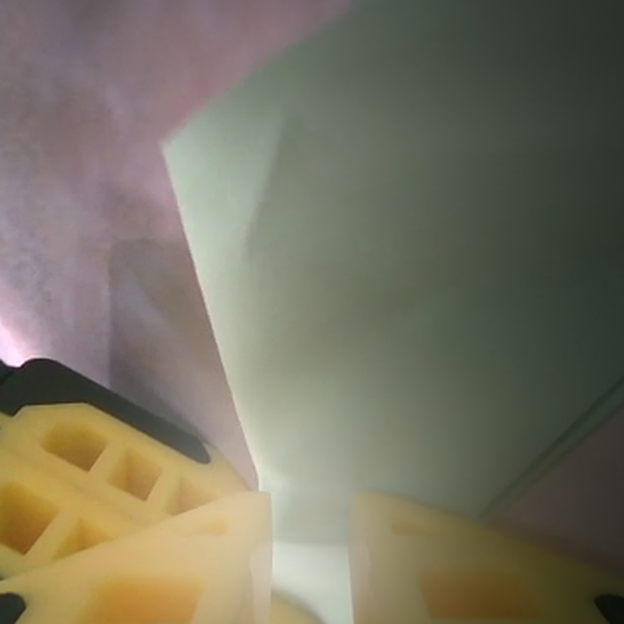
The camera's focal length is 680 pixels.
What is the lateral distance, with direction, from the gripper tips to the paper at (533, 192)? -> It's 2.4 cm to the right.
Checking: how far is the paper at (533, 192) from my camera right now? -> The camera is 7.3 cm from the paper at (533, 192).
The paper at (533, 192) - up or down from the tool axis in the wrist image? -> Needs to go up.
